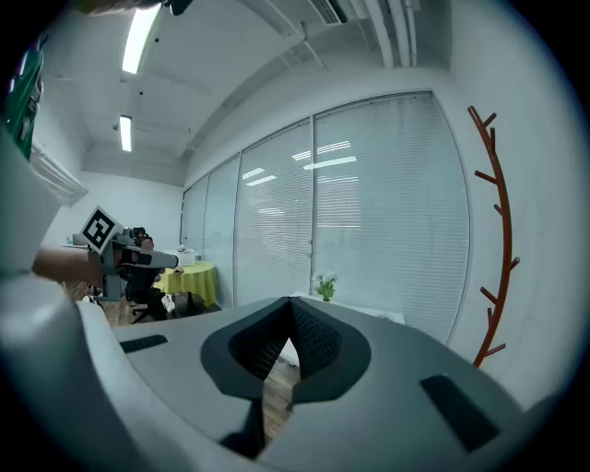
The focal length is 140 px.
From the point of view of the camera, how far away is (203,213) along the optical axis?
245.4 centimetres

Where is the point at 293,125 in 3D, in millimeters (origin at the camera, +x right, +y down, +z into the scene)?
(-5, -1165, 1313)

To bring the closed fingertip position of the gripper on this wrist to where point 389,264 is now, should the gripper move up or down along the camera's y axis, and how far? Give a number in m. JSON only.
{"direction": "down", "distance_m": 0.160}

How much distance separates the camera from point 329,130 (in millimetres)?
1096

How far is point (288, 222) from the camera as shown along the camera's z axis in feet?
4.203

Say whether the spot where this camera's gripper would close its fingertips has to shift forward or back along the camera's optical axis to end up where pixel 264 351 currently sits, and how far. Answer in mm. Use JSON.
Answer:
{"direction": "back", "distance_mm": 30}

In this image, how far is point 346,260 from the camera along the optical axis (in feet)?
3.202

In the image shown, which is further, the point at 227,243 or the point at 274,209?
the point at 227,243

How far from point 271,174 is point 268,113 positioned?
3.420 ft

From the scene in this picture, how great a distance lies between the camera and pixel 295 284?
120.1 cm

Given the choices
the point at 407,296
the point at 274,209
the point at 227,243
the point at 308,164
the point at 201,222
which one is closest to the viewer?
the point at 407,296

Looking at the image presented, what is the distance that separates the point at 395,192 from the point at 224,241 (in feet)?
6.797

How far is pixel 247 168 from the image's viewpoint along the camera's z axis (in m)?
1.709

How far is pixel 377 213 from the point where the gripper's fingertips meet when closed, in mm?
975

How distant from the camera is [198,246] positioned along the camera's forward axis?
2.521 meters

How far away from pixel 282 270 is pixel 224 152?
229.4 centimetres

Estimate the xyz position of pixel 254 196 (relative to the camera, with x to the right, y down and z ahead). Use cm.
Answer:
(-45.9, -41.1, 157.1)

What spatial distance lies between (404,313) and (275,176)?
163.1 cm

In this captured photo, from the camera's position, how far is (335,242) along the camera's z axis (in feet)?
3.389

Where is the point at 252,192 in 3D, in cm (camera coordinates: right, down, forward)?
(-50.5, -47.9, 160.5)

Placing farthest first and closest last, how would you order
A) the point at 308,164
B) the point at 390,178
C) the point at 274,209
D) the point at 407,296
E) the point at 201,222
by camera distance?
1. the point at 201,222
2. the point at 274,209
3. the point at 308,164
4. the point at 390,178
5. the point at 407,296

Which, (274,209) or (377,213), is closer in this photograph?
(377,213)

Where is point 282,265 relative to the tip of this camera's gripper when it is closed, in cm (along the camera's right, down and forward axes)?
(-10.2, 26.9, 118.3)

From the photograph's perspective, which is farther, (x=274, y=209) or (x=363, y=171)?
(x=274, y=209)

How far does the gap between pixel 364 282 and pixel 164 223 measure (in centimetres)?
474.7

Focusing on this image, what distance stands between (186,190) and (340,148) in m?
4.206

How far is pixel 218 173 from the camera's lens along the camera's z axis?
7.269ft
